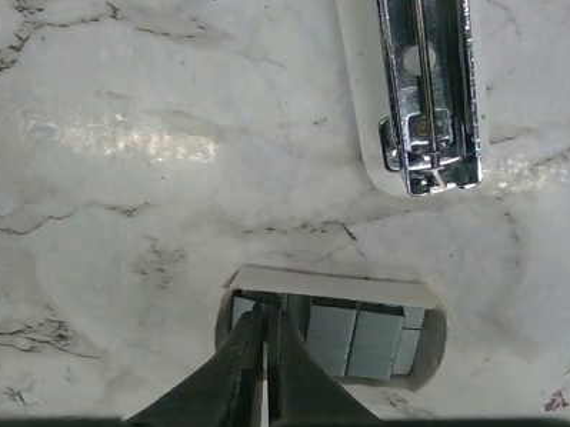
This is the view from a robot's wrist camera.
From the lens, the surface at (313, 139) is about one hundred forty-two millimetres away.
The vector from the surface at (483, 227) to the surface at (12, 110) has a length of one hundred twenty-five millimetres.
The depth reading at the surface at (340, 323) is one hundred fifty-one millimetres.
